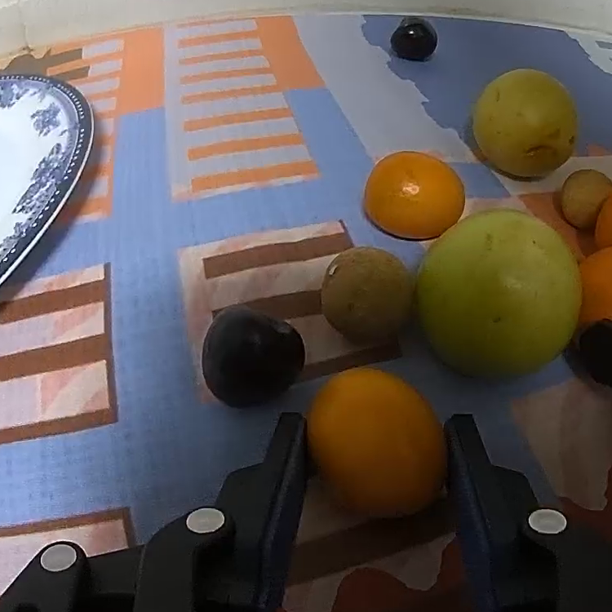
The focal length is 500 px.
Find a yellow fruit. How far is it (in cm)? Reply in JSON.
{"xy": [374, 432], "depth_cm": 10.7}
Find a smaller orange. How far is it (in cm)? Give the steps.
Position in the image: (414, 197)
Edge pixels: (401, 237), (428, 155)
Size in the image = sqrt((428 - 401)^2 + (237 - 155)^2) = 86 px
True size: about 3.1 cm
Depth = focal length * true size / size in the image = 500 * 3.1 / 86 = 18.0 cm
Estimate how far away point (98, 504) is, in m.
0.109
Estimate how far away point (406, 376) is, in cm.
14.8
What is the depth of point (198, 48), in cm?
26.8
